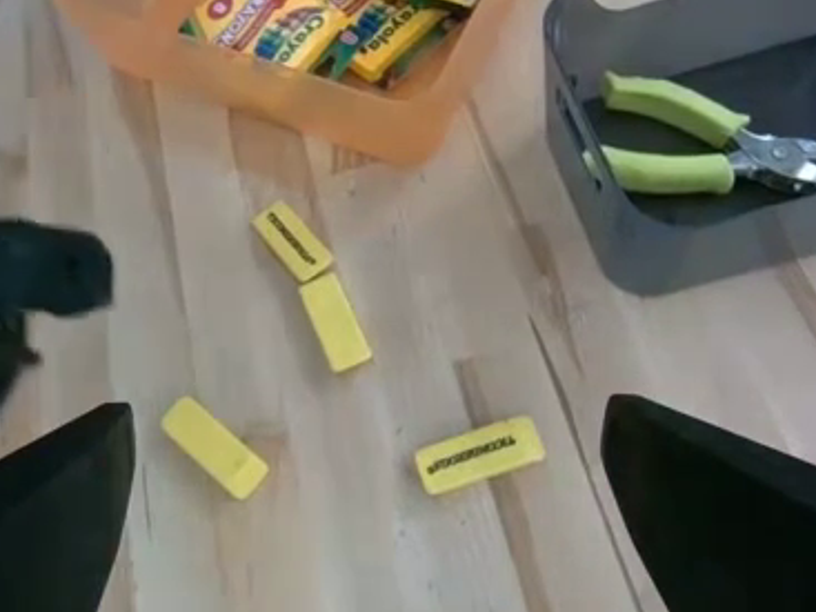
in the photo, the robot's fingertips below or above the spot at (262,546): above
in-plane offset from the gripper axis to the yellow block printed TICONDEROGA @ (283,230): left: 3.0 centimetres, then down: 3.9 centimetres
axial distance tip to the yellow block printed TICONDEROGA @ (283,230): 29.2 centimetres
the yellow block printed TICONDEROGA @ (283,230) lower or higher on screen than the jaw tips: higher
